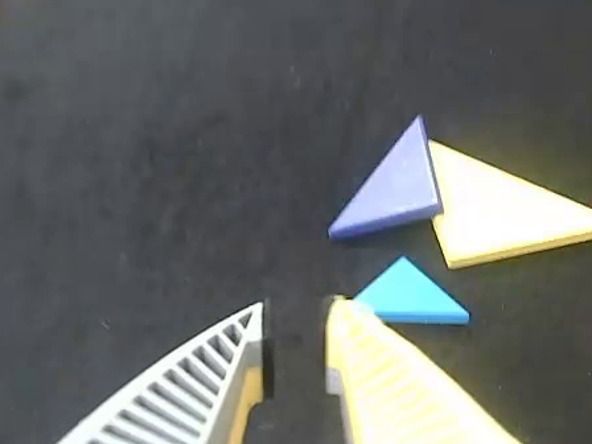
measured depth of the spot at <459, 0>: 32.7cm
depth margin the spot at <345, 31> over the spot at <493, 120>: 4.4cm
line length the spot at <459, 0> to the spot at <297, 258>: 17.7cm
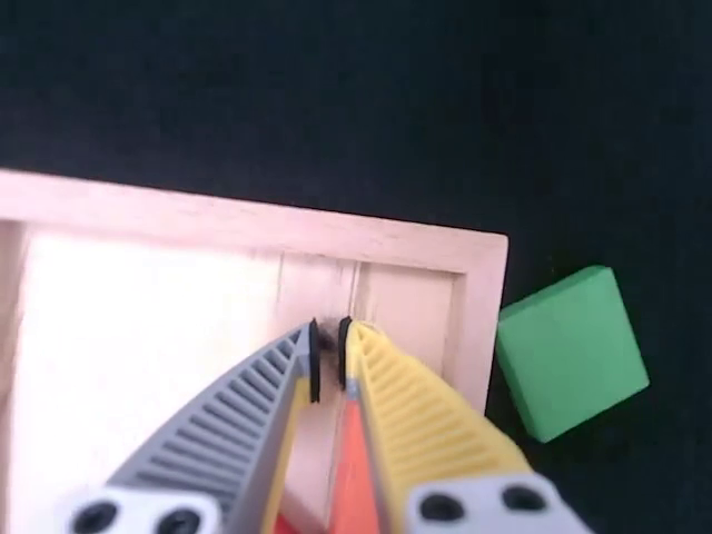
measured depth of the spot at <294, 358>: 11.1cm
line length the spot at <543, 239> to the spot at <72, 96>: 11.8cm
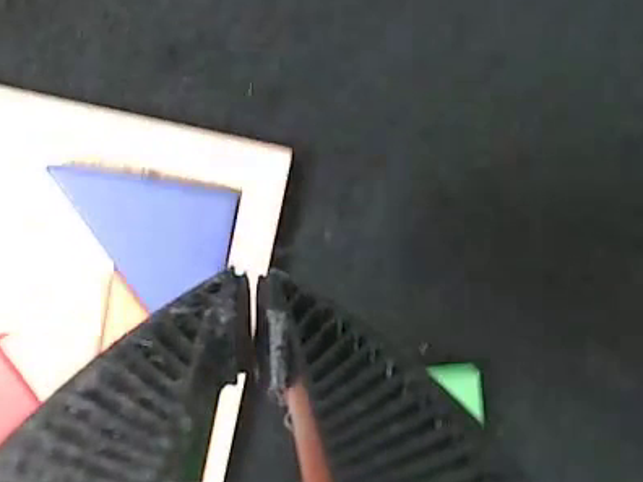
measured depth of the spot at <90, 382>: 10.1cm
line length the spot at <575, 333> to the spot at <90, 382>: 13.8cm
